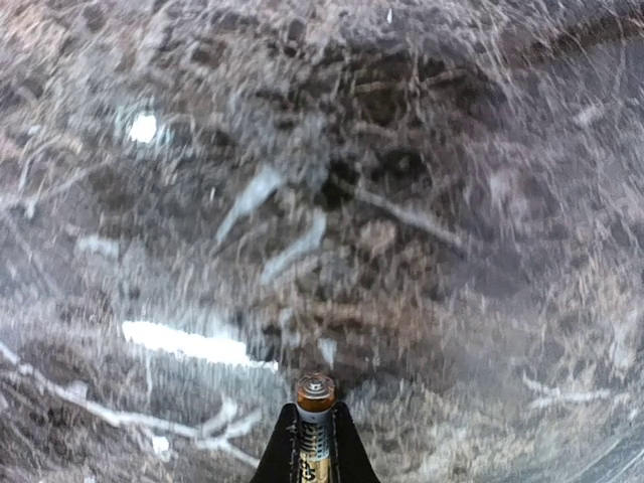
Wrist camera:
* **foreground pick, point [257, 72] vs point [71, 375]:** point [257, 72]
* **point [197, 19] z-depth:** 7 cm
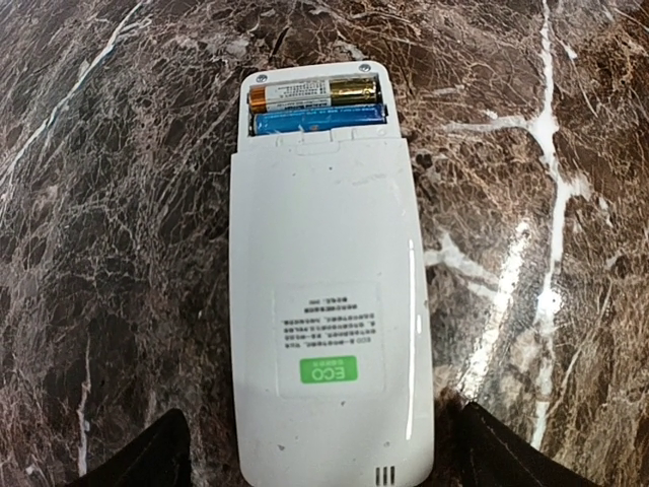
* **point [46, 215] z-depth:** 13 cm
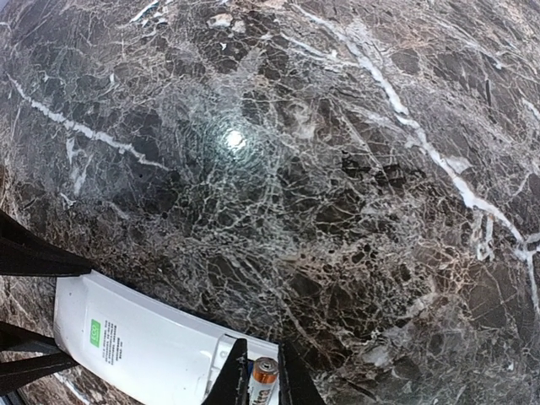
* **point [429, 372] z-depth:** 10 cm
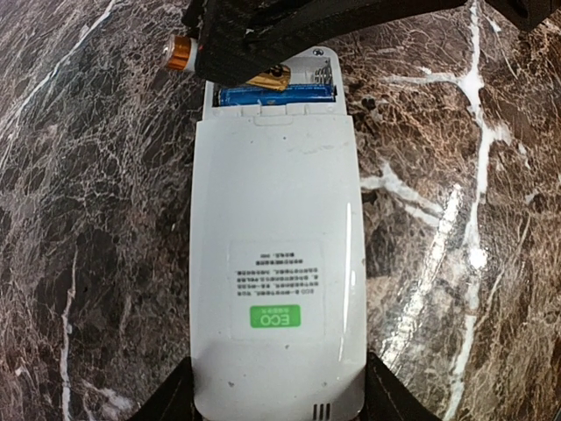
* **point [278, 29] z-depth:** 7 cm
